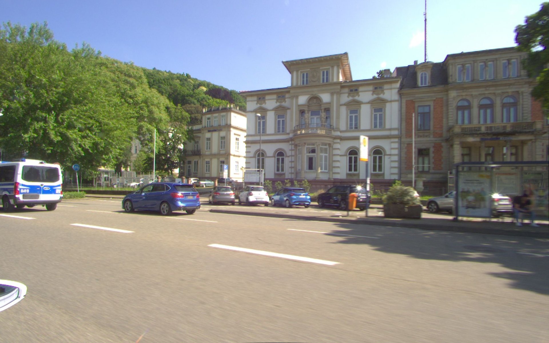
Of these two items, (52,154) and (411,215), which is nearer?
(411,215)

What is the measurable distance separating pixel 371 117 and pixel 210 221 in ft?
77.8

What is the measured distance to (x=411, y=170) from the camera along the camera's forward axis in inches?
1109

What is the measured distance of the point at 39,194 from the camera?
44.1ft

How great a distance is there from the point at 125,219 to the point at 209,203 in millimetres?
12740

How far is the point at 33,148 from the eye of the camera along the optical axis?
25.1m

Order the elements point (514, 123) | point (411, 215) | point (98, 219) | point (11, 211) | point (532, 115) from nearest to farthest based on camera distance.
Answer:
point (98, 219), point (411, 215), point (11, 211), point (514, 123), point (532, 115)

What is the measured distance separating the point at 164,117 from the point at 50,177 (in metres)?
35.3

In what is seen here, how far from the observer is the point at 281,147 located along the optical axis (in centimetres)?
3276

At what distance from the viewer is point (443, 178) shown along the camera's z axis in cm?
2721

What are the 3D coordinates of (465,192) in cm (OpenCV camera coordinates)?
(790, 63, 1166)

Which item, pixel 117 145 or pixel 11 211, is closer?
pixel 11 211

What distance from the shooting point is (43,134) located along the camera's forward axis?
76.9 feet

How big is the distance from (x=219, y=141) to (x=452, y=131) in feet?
123

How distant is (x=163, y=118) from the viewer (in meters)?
46.0

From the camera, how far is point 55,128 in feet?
75.0

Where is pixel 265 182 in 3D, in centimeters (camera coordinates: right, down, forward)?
(-88, 53, 2742)

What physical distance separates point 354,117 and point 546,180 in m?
20.6

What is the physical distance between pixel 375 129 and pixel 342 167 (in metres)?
4.96

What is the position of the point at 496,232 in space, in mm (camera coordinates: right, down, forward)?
(7393, 1800, 9362)

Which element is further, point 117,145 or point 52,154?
point 117,145

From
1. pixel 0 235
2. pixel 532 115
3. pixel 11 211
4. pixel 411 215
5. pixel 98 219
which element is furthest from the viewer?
pixel 532 115

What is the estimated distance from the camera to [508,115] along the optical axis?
1015 inches
